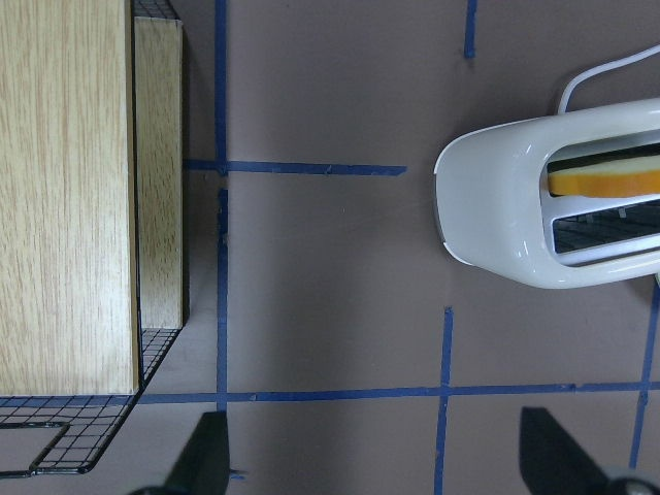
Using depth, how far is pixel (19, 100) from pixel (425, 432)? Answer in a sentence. I'd say 47.9 cm.
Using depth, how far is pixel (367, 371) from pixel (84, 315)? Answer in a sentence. I'd say 30.6 cm.
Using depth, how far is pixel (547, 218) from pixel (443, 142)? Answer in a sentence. I'd say 17.1 cm.
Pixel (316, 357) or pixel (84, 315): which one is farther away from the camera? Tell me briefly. Farther: pixel (316, 357)
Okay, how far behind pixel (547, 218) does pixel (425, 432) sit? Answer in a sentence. Pixel (425, 432) sits 18.4 cm further back.
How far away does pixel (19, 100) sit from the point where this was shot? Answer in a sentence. The depth is 27.0 cm.
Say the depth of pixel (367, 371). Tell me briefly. Roughly 51.2 cm.
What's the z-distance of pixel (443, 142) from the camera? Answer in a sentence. That's 48.8 cm.
